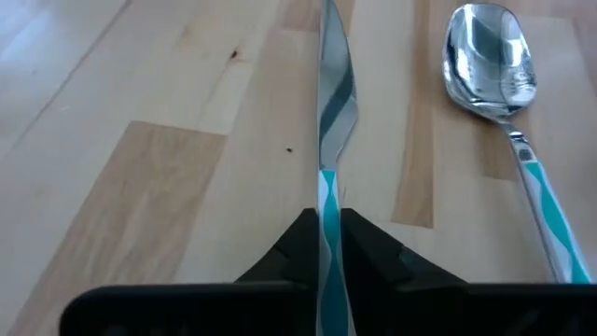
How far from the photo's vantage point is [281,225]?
0.335ft

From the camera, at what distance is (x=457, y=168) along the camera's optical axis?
0.109 meters

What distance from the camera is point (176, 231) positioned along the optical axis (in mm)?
101

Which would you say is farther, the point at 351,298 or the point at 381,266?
the point at 351,298

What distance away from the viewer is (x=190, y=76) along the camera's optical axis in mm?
134

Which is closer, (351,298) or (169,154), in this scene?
(351,298)

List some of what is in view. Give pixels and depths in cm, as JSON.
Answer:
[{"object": "matching spoon", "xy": [487, 65], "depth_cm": 12.7}, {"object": "knife", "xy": [328, 112], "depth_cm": 12.0}]

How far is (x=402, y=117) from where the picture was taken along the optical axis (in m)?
0.120

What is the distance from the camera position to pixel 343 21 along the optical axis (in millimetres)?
147

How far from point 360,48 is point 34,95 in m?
0.146

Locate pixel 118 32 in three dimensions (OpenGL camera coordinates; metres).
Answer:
(-0.091, 0.069, -0.148)

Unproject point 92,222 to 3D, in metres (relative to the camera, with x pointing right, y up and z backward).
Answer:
(-0.071, -0.018, -0.102)

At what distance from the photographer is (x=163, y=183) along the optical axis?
10.8 centimetres

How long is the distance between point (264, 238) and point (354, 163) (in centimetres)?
4.2

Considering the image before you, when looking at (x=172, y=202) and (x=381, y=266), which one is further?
(x=172, y=202)

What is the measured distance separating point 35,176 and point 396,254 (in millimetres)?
131

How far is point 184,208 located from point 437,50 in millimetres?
126

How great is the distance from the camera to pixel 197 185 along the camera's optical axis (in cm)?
10.8
